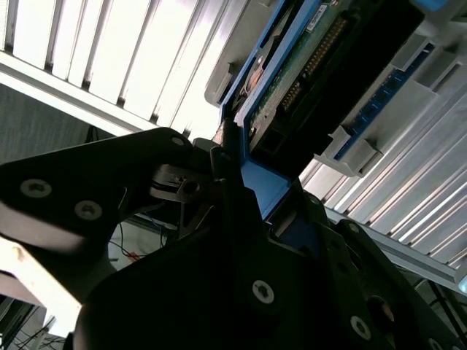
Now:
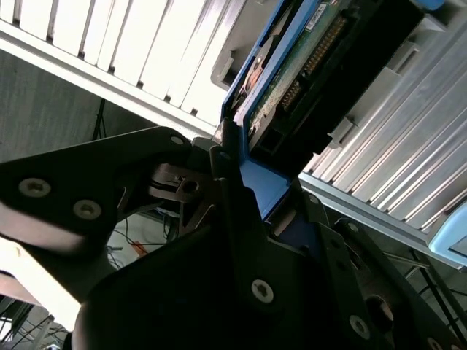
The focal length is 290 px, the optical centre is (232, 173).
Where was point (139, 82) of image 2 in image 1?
[120, 99]
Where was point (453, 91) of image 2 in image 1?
out of view
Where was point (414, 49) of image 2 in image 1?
[457, 62]
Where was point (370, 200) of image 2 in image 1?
[390, 233]
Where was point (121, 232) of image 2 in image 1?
[116, 243]
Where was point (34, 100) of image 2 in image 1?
[24, 106]
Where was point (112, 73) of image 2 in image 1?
[86, 89]
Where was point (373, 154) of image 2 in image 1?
[396, 182]
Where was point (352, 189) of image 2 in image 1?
[370, 221]
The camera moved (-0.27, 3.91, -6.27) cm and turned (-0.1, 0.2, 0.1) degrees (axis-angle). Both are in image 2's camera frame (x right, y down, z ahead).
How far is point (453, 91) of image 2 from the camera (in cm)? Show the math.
In image 1: out of view, so can't triangulate
Depth by eye ≈ 37.5 cm
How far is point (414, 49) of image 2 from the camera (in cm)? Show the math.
In image 1: (457, 62)
Lens distortion: small
Corrected for the turn = (457, 62) rotated by (0.1, -0.2, -0.1) degrees = (455, 61)
Shift in x = 455 - 414 = 41 px
Pixels from centre = 455 - 232 = 223 px
Depth = (focal length · move right - pixels from centre · move ahead) / shift = (290 · (-0.27) - 223 · (-6.27)) / 41 = (-78.3 - (-1398.21)) / 41 = 1319.91 / 41 = 32.2 cm
